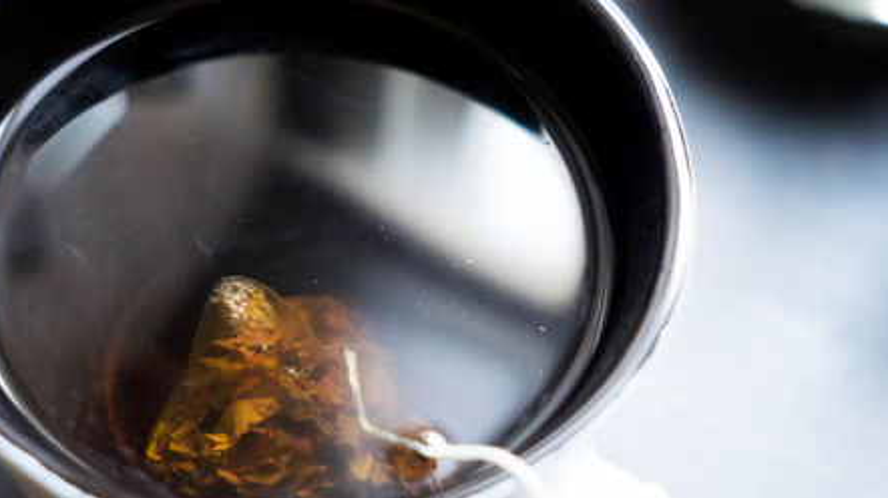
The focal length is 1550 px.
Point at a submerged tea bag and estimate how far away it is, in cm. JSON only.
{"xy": [280, 406], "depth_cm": 17.3}
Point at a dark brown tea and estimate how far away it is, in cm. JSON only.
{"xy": [306, 245], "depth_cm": 19.3}
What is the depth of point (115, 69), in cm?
20.9
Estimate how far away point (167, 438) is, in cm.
17.1
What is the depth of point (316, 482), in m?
0.169
